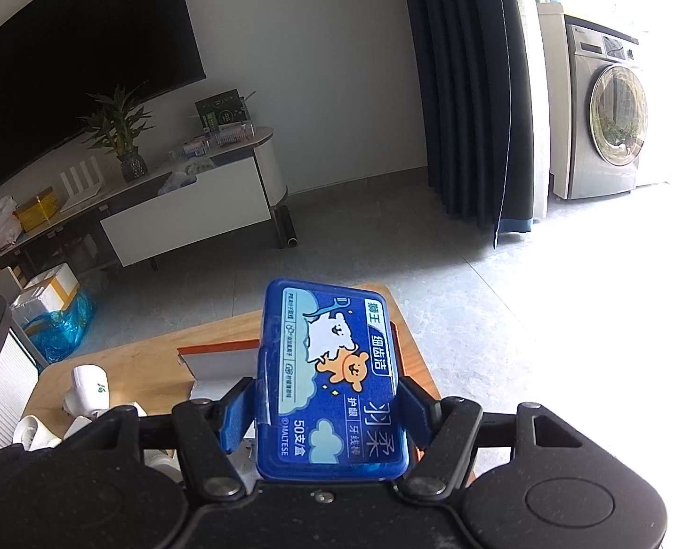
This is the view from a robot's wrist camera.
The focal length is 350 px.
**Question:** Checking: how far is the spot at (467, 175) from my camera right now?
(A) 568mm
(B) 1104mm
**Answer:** B

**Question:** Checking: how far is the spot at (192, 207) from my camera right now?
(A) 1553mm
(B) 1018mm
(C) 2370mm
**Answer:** B

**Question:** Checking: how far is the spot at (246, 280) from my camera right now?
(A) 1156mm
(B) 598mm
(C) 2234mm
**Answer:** A

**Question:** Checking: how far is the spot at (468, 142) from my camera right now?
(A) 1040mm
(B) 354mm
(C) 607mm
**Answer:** A

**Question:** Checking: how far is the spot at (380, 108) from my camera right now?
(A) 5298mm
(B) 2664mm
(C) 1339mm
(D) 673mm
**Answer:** C

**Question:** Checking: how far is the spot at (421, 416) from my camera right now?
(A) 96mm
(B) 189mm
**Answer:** A

